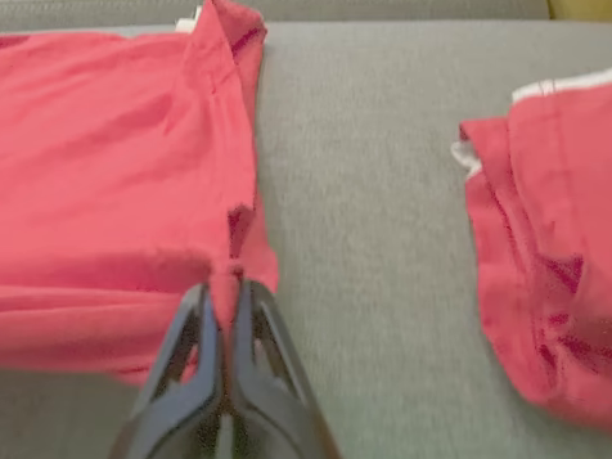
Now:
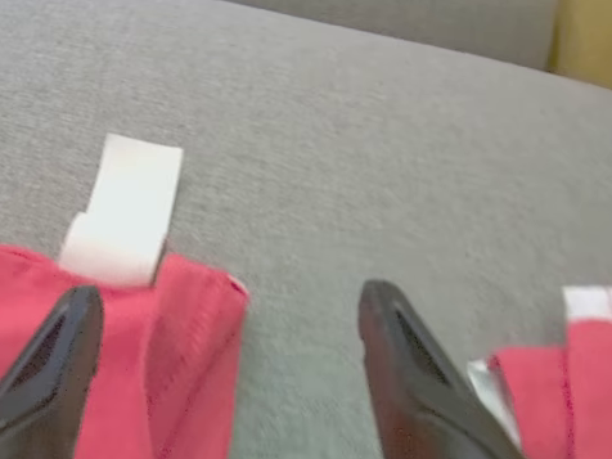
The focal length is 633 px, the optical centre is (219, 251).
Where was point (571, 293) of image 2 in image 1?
[515, 93]
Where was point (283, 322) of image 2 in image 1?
[320, 144]
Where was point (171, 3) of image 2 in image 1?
hidden
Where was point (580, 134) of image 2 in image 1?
[541, 38]
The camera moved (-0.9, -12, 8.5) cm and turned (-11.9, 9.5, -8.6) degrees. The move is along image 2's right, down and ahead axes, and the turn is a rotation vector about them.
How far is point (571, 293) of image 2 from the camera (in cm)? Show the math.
Same point in image 1: (515, 93)
Lens distortion: small
Without the rotation = (515, 93) rotated by (11.9, -9.5, 8.6) degrees = (440, 0)
Parallax in y = 0 − 293 = -293 px
Pixels from centre = 0 − 251 = -251 px
Depth = (focal length × move down − pixels from centre × move ahead) ÷ parallax = (633 × (-12) − (-251) × 8.5) ÷ (-293) = (-7596 − (-2133.5)) ÷ (-293) = -5462.5 ÷ (-293) = 18.6 cm
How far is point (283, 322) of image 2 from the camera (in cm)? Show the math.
Same point in image 1: (320, 144)
Lens distortion: small
Without the rotation = (320, 144) rotated by (11.9, -9.5, 8.6) degrees = (243, 14)
Parallax in y = 14 − 322 = -308 px
Pixels from centre = 14 − 251 = -237 px
Depth = (focal length × move down − pixels from centre × move ahead) ÷ parallax = (633 × (-12) − (-237) × 8.5) ÷ (-308) = (-7596 − (-2014.5)) ÷ (-308) = -5581.5 ÷ (-308) = 18.1 cm
